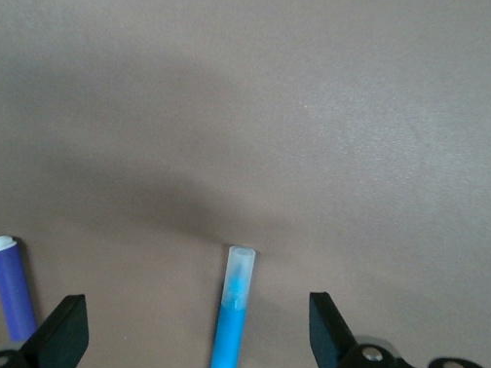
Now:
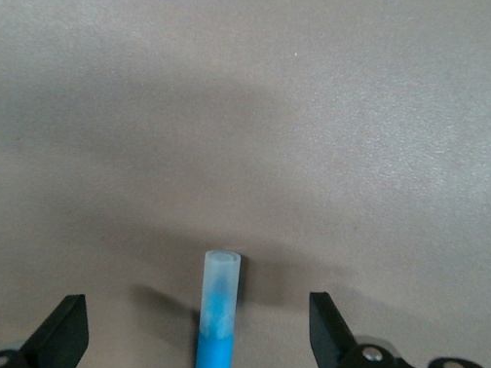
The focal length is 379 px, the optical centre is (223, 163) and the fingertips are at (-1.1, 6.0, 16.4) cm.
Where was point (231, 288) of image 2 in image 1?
[247, 273]
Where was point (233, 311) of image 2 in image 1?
[248, 290]
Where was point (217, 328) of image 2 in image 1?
[235, 303]
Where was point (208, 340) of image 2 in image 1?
[228, 310]
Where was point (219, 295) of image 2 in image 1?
[238, 279]
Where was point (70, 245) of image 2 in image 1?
[119, 229]
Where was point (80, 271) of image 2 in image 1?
[128, 251]
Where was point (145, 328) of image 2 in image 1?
[181, 292]
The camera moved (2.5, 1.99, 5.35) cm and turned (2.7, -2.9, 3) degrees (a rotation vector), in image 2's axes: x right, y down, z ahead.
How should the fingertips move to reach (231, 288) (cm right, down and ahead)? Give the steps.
In image 1: (247, 273)
Lens distortion: small
Corrected for the turn = (247, 273) rotated by (-2.7, 2.9, -3) degrees = (273, 291)
Shift in x = 273 - 231 = 42 px
Pixels from centre = 273 - 223 = 50 px
Depth = (focal length · move right - pixels from centre · move ahead) / shift = (379 · 2.5 - 50 · 5.35) / 42 = (947.5 - 267.5) / 42 = 680 / 42 = 16.2 cm
Right of the camera = (x - centre x) · depth / focal length = (231 - 223) · 16.2 / 379 = 0.3 cm
Down from the camera = (y - centre y) · depth / focal length = (288 - 163) · 16.2 / 379 = 5.3 cm
Offset = (right, down, depth) - fingertips = (0.3, 5.3, 16.2) - (-1.1, 6.0, 16.4) = (1.4, -0.7, -0.2) cm
Between the fingers? yes
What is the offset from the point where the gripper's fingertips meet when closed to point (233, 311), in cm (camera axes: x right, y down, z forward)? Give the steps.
In image 1: (248, 290)
Lens distortion: small
Corrected for the turn = (248, 290) rotated by (-2.7, 2.9, -3) degrees = (275, 309)
Shift in x = 275 - 233 = 42 px
Pixels from centre = 275 - 223 = 52 px
Depth = (focal length · move right - pixels from centre · move ahead) / shift = (379 · 2.5 - 52 · 5.35) / 42 = (947.5 - 278.2) / 42 = 669.3 / 42 = 15.9 cm
Right of the camera = (x - centre x) · depth / focal length = (233 - 223) · 15.9 / 379 = 0.4 cm
Down from the camera = (y - centre y) · depth / focal length = (311 - 163) · 15.9 / 379 = 6.2 cm
Offset = (right, down, depth) - fingertips = (0.4, 6.2, 15.9) - (-1.1, 6.0, 16.4) = (1.5, 0.2, -0.5) cm
Between the fingers? yes
